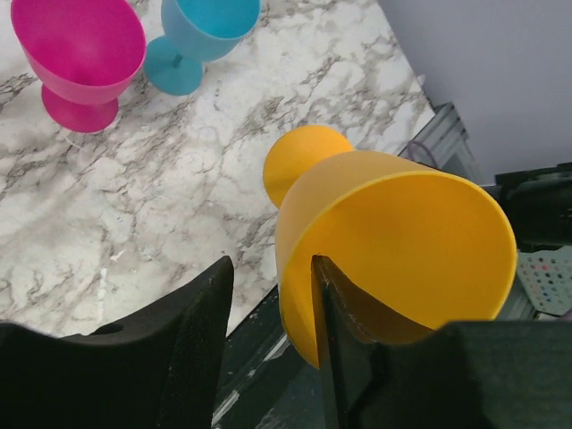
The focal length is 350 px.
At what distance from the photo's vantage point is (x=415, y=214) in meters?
0.168

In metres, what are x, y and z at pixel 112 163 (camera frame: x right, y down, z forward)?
(-0.207, -0.066, 0.407)

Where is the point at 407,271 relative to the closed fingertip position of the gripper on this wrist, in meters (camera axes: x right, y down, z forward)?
(0.066, 0.008, 0.026)

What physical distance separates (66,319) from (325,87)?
48.5 centimetres

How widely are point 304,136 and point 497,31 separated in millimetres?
545

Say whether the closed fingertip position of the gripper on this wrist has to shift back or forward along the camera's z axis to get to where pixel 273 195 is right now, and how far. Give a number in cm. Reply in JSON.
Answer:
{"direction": "forward", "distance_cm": 11.5}

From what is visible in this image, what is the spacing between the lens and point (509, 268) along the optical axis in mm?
128

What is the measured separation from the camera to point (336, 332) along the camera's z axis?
8.1 cm

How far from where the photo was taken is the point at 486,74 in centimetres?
64.6

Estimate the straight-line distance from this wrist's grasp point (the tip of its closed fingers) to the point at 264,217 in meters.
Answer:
0.361

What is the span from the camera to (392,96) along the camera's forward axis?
654 mm

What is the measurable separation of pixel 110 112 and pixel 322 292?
397mm

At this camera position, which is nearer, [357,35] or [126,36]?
[126,36]

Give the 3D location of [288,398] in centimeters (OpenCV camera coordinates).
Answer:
(-0.2, 26.6, 51.8)

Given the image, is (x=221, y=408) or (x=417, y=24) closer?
(x=221, y=408)

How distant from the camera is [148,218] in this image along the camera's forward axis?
1.400 feet

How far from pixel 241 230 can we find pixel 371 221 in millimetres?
323

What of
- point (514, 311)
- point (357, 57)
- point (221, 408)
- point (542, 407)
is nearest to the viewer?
point (542, 407)

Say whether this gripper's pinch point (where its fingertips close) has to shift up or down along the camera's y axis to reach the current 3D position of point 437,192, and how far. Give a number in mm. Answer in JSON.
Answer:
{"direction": "up", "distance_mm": 30}

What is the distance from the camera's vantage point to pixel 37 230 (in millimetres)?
368

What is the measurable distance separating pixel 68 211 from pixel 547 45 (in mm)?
734

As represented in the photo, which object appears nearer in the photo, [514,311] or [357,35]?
[357,35]

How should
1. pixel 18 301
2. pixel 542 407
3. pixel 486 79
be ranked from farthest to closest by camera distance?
pixel 486 79, pixel 18 301, pixel 542 407

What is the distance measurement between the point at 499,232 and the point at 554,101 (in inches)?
25.44

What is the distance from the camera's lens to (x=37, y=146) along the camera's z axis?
0.370 meters

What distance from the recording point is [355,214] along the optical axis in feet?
0.619

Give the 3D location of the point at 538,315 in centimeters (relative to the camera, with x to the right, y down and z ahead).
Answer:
(63.4, 24.6, 88.1)
